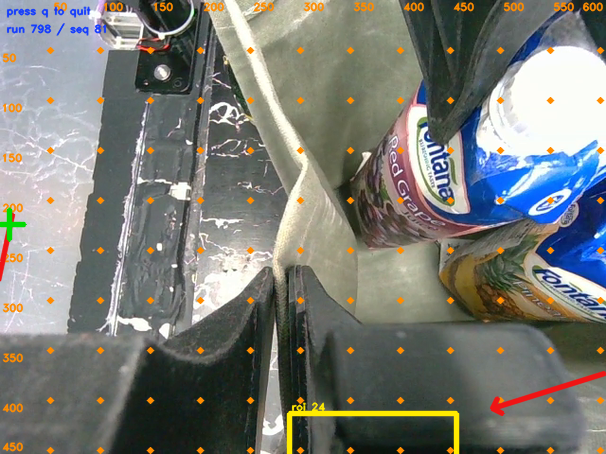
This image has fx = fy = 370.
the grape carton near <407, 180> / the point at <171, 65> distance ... 0.375 m
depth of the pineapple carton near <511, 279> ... 0.262 m
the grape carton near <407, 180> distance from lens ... 0.212 m
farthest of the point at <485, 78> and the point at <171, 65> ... the point at <171, 65>
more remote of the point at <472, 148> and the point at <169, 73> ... the point at <169, 73>
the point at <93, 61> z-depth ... 0.471 m
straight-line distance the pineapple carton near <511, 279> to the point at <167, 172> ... 0.374 m
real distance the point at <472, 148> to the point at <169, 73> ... 0.414 m
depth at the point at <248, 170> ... 0.436 m
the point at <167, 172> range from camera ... 0.443 m
